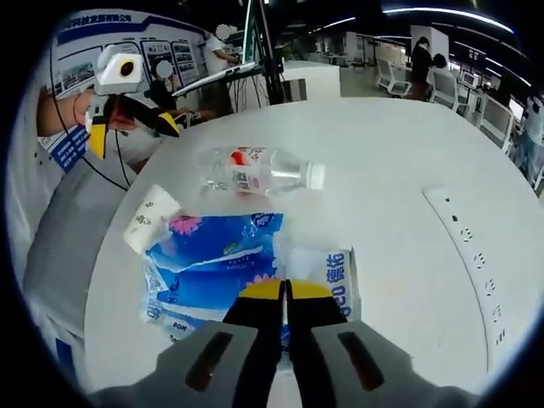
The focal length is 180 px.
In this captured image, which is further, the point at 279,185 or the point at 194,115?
the point at 194,115

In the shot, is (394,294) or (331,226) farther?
(331,226)

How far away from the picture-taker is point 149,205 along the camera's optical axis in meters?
0.17

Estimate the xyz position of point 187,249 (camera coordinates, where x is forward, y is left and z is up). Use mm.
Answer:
(148, 90, -49)

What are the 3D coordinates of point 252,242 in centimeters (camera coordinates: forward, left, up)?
(14.9, 2.5, -3.8)

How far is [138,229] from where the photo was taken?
0.15 meters

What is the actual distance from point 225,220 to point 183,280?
0.241 feet

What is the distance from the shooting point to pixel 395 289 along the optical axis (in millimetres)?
125

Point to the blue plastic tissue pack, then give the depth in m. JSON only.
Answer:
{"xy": [217, 263], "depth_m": 0.138}

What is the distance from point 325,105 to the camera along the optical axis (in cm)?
46.1

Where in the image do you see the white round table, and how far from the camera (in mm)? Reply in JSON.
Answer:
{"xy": [399, 153], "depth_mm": 262}

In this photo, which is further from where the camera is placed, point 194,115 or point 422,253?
point 194,115

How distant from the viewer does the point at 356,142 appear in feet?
0.98

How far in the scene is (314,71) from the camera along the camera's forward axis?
1507 millimetres

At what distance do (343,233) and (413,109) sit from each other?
1.866ft

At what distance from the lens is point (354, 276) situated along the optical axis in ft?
0.41

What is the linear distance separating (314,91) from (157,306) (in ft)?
6.72

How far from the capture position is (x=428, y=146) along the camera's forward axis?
270 mm

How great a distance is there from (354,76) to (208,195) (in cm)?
500.5
